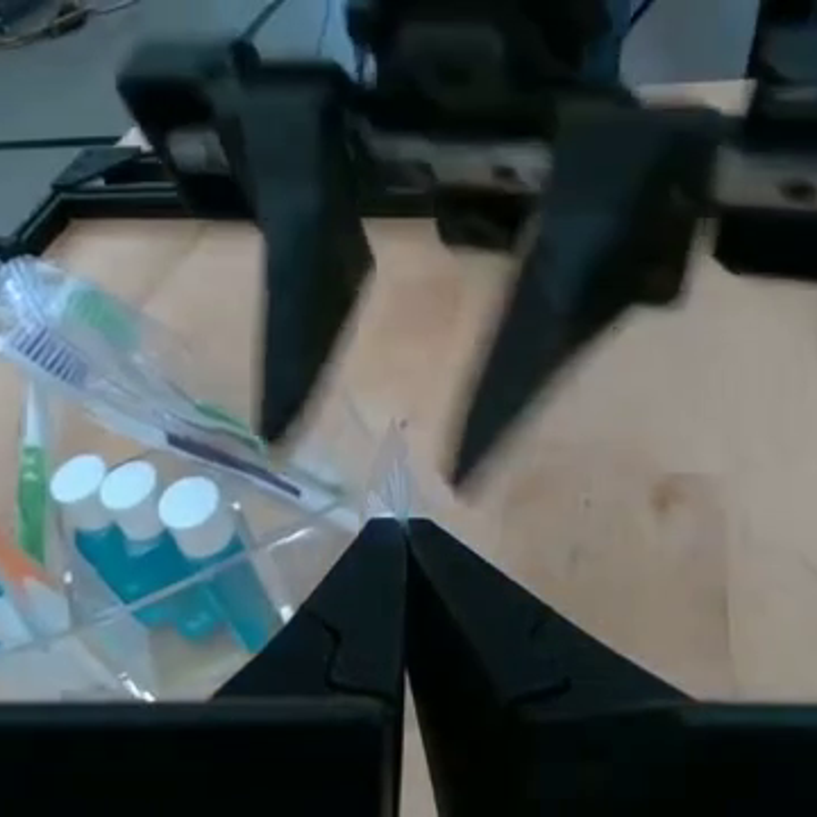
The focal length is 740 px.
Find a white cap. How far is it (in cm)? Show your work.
Position in the image: (128, 489)
Edge pixels: (127, 464), (133, 539)
Size in the image = sqrt((133 - 127)**2 + (539 - 464)**2) = 75 px
Actual size ~ 2.8 cm
Depth = focal length * actual size / size in the image = 740 * 2.8 / 75 = 27.6 cm
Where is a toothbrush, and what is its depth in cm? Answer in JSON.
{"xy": [21, 604], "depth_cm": 28.0}
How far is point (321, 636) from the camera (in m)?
0.069
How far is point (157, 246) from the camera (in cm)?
56.1
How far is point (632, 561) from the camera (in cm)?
31.1
